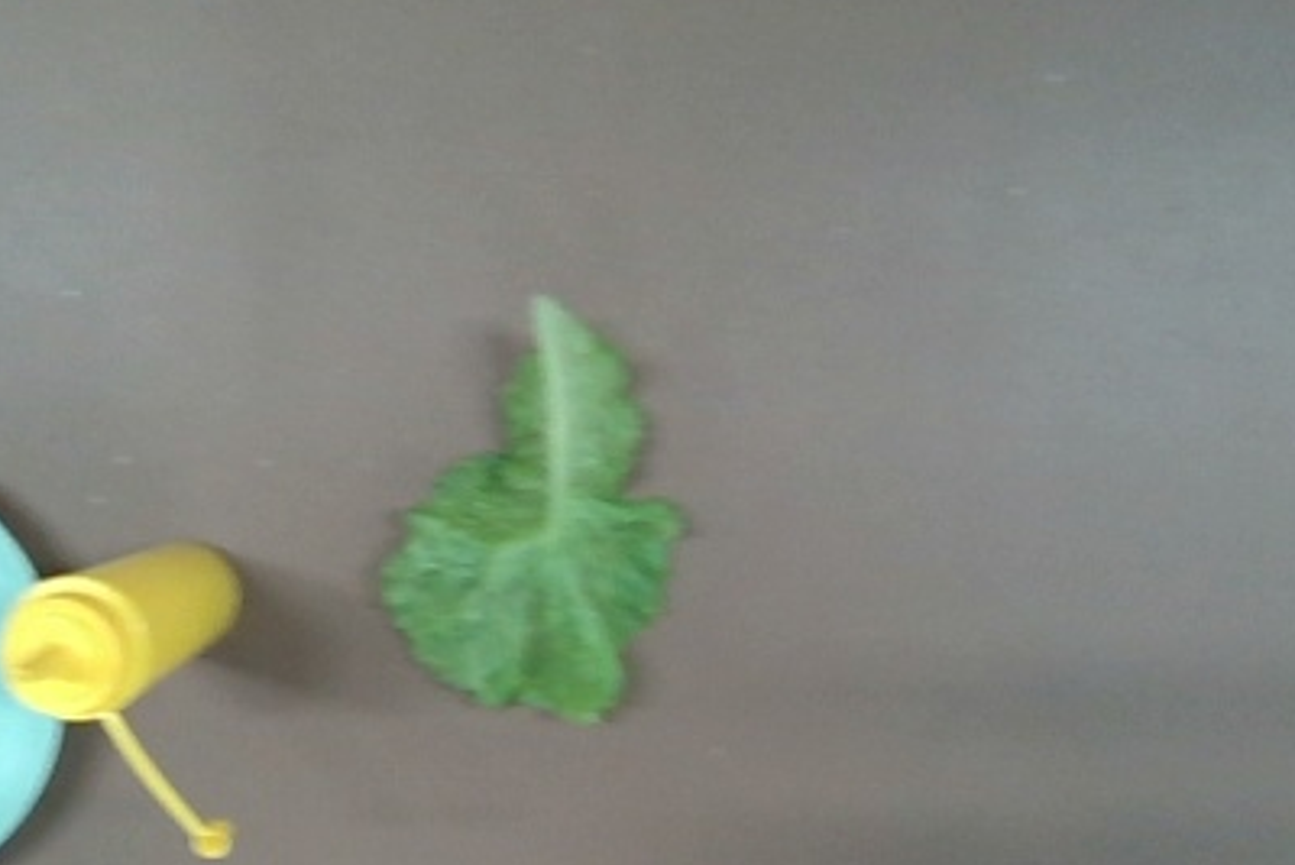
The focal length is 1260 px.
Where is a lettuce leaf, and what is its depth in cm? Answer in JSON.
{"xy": [526, 578], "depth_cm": 51.9}
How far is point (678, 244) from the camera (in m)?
0.513
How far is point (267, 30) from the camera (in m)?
0.505
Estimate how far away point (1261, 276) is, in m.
0.507
